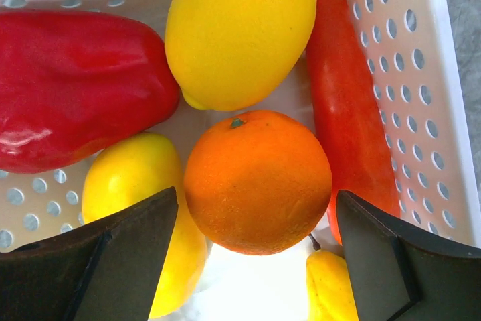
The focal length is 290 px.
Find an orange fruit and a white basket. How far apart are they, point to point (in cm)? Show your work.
Orange fruit: at (257, 181), depth ≈ 12.7 cm
White basket: at (414, 100), depth ≈ 12.9 cm
Offset in the image plane ≈ 7.9 cm
Depth offset = 12.9 - 12.7 = 0.2 cm
Distance = √(offset in the image plane² + depth offset²) = √(7.9² + 0.2²) = 7.9 cm
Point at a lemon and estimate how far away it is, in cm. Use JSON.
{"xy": [240, 47], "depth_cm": 12.2}
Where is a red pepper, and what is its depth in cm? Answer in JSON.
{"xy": [66, 87], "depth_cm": 12.3}
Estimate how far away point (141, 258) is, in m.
0.107
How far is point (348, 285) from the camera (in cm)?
17.9
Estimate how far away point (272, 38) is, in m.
0.123
